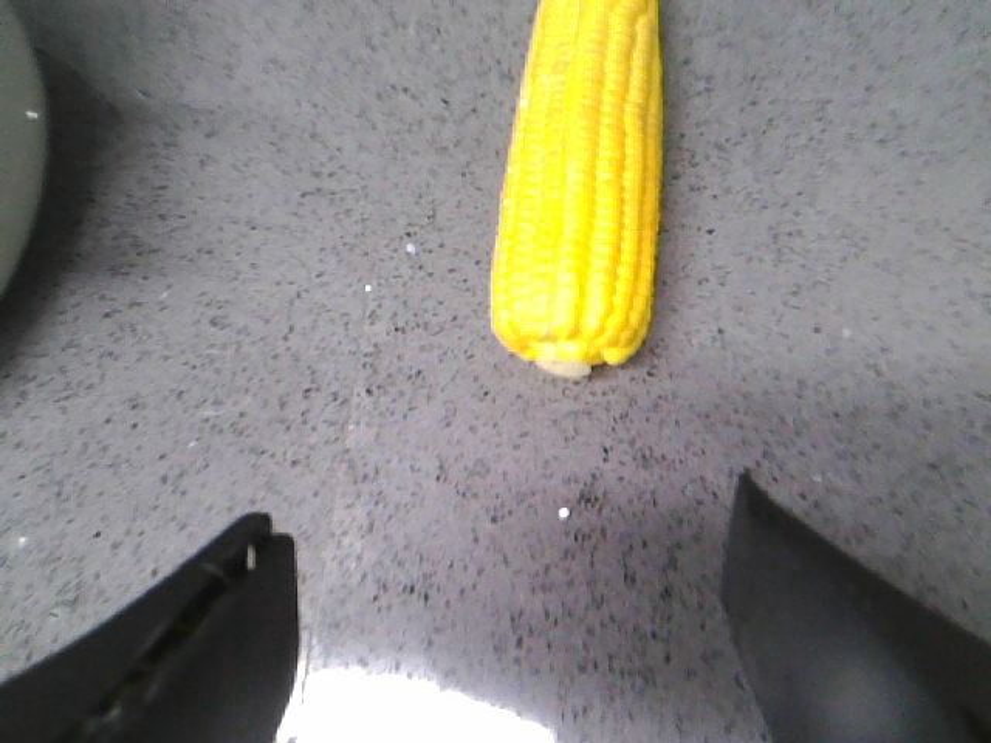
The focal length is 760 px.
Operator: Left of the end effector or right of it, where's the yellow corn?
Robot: right
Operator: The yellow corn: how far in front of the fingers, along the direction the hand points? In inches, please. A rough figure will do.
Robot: 5 in
